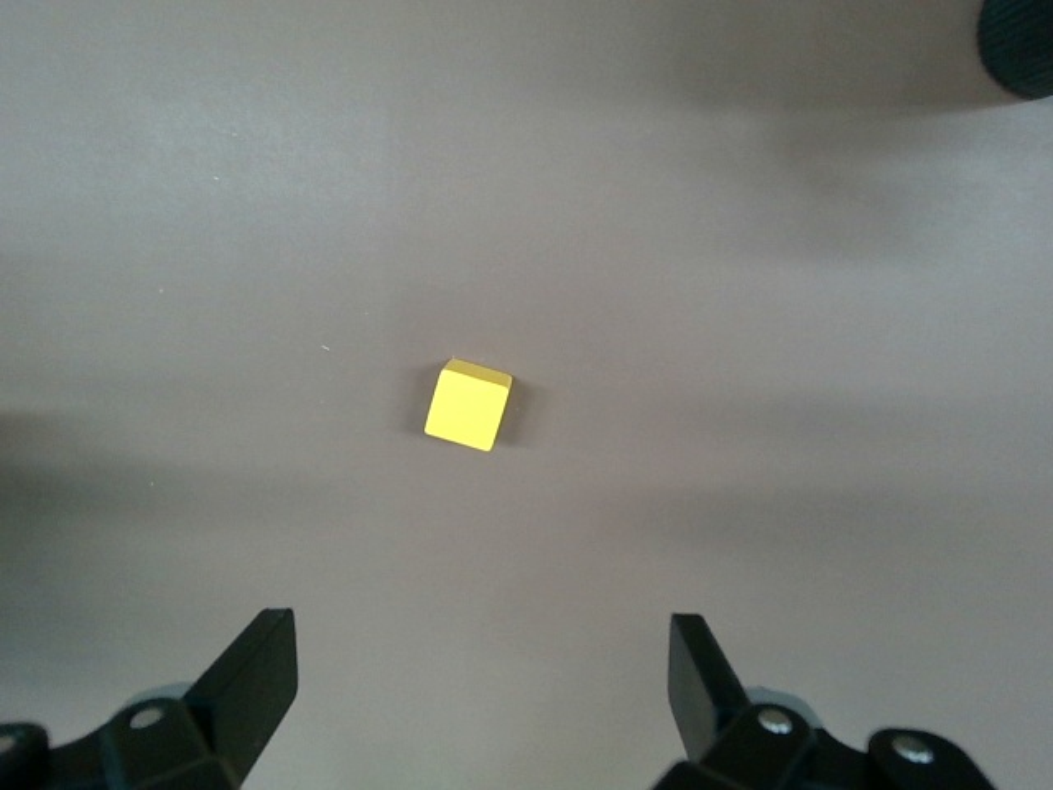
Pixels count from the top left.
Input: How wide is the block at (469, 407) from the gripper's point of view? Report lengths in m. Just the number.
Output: 0.052
